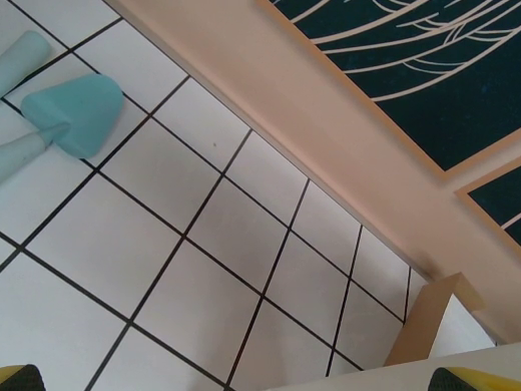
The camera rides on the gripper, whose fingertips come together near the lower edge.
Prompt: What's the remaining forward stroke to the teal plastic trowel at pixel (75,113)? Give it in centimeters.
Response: 29.8

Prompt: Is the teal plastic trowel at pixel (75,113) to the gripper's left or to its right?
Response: left

